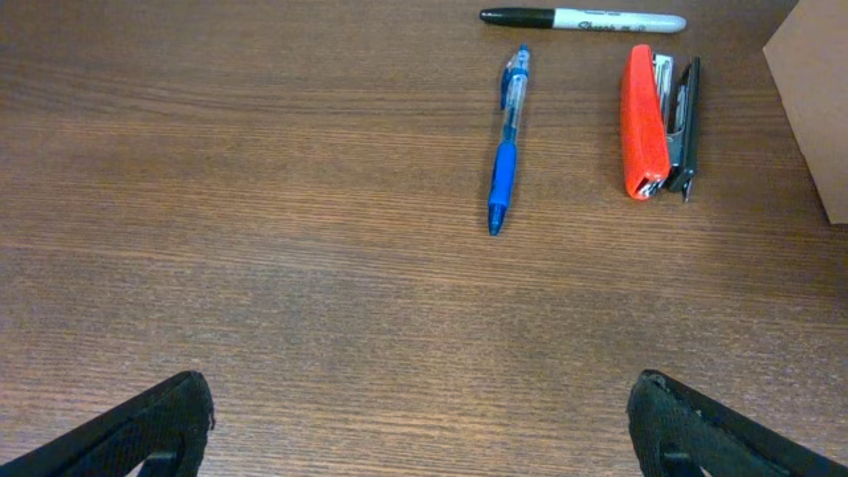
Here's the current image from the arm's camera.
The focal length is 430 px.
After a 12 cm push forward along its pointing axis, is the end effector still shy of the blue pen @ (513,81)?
Yep
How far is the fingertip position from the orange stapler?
20.3 cm
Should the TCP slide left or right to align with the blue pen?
Right
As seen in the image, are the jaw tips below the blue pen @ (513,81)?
Yep
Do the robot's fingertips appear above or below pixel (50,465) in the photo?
Above
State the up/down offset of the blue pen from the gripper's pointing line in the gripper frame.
Up by 4.3 cm
